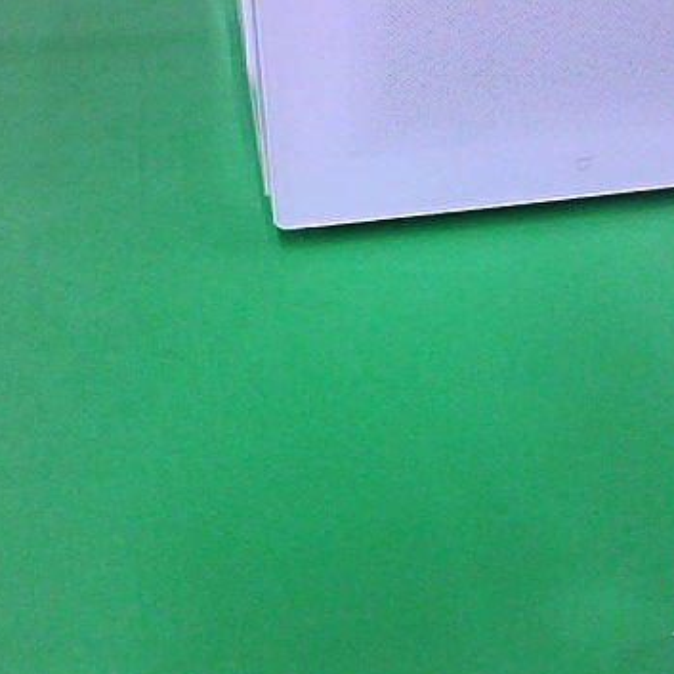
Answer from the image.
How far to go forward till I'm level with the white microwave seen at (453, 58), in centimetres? 40.4
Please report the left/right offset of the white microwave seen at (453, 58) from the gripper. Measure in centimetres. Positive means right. +7.4
